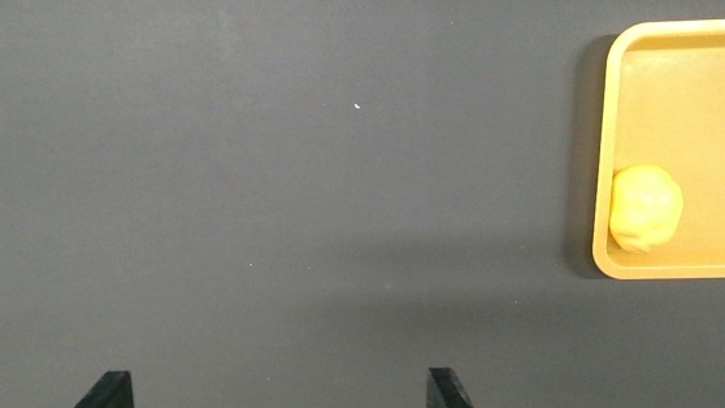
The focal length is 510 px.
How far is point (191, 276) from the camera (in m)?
0.591
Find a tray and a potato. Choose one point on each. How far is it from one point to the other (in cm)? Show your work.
Tray: at (603, 155), depth: about 51.9 cm
Potato: at (646, 209), depth: about 50.2 cm
Gap across the image: about 6.6 cm
Depth gap = 51.9 - 50.2 = 1.7 cm
Total distance = sqrt(gap across the image^2 + depth gap^2) = sqrt(6.6^2 + 1.7^2) = 6.8 cm
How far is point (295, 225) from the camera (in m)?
0.573
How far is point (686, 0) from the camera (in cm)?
51.0
